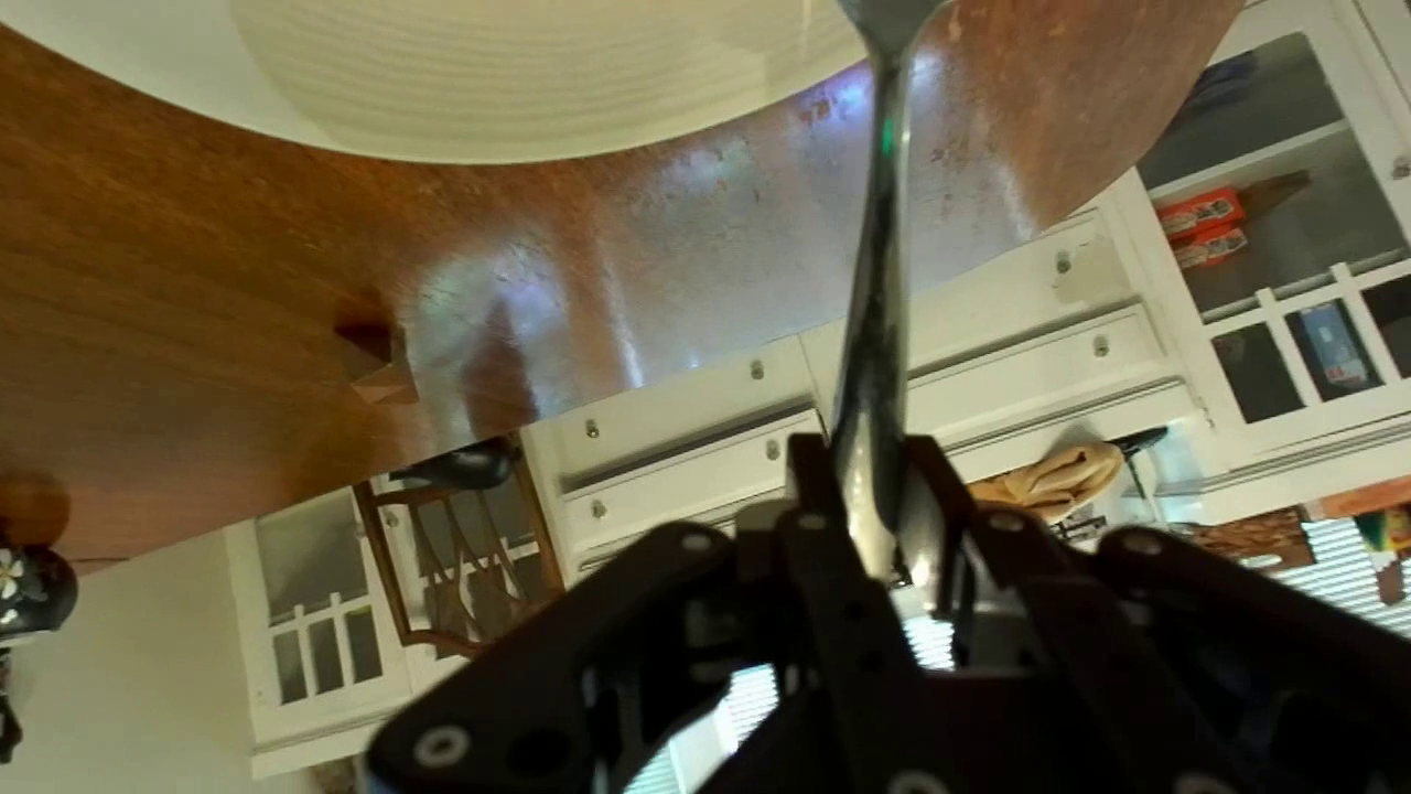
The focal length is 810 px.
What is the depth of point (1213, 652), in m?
0.11
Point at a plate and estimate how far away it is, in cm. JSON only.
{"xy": [519, 88], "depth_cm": 19.6}
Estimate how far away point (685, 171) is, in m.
0.30
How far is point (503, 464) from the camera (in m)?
1.71
